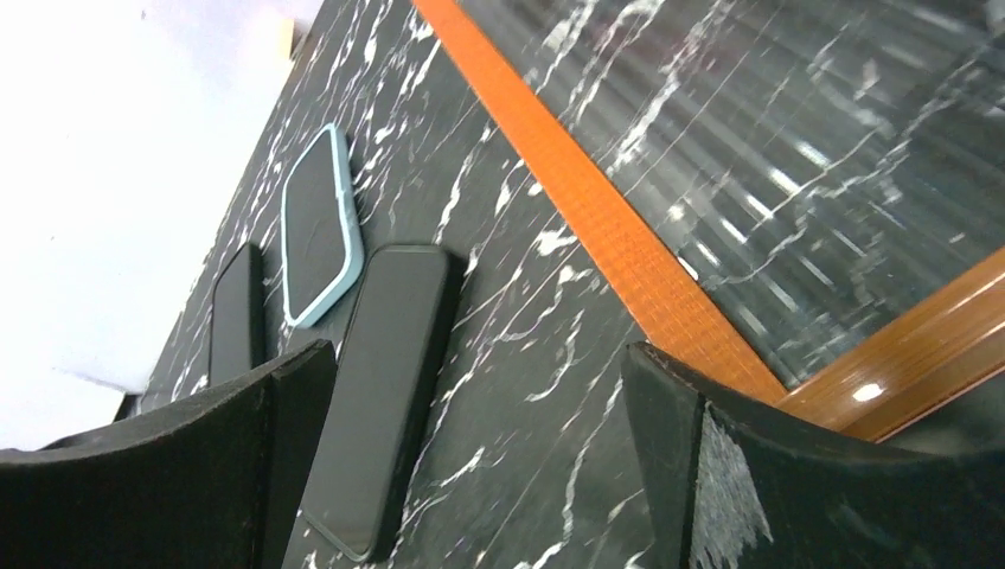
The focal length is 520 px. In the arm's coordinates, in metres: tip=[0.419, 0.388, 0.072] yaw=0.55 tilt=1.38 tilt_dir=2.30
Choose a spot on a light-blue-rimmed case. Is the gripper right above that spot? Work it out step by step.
Light-blue-rimmed case: pixel (301, 320)
Going straight down, the gripper lands at: (582, 383)
Gap right in the image ≈ -0.201 m
Gap up in the image ≈ 0.075 m
Image right, in the arm's axes = (cos(yaw), sin(yaw)) = (cos(0.55), sin(0.55)) = (0.853, 0.523)
Image up, in the arm's axes = (-sin(yaw), cos(yaw)) = (-0.523, 0.853)
Move = gap right × image right + gap up × image up = -0.201 × (0.853, 0.523) + 0.075 × (-0.523, 0.853) = (-0.211, -0.041) m
New position = tip + move = (0.419, 0.388) + (-0.211, -0.041) = (0.208, 0.347) m
Distance to move = √((-0.211)² + (-0.041)²) = 0.215 m
Lined up (within 0.02 m)? 0.215 ≥ 0.02, so no
